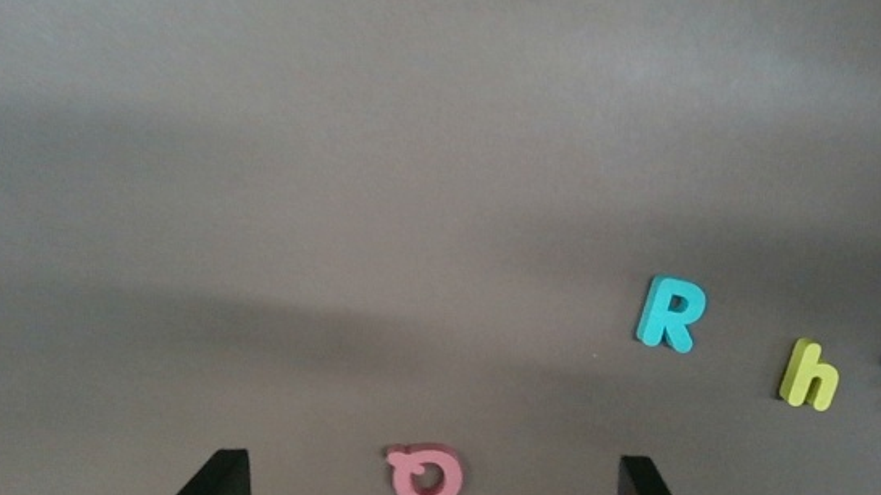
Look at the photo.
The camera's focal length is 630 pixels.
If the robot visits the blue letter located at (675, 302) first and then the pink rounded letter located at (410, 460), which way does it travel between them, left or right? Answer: Left
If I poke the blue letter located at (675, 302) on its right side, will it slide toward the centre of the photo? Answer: Yes
